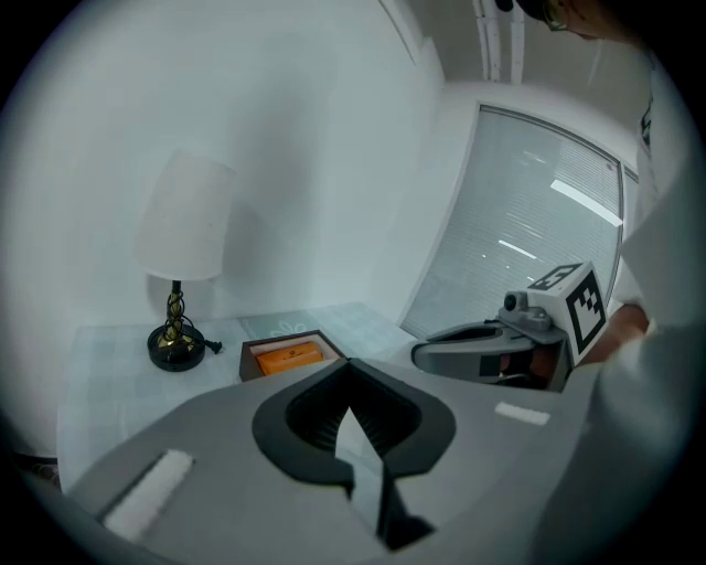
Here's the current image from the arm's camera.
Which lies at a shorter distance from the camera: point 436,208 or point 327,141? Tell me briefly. Point 327,141, it seems.
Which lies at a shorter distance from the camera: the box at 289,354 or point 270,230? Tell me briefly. The box at 289,354, it seems.
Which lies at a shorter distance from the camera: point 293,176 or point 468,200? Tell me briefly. Point 293,176, it seems.
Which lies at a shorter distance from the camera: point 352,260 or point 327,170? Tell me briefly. Point 327,170, it seems.
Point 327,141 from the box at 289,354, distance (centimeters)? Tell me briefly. Best guess: 59.3 cm.
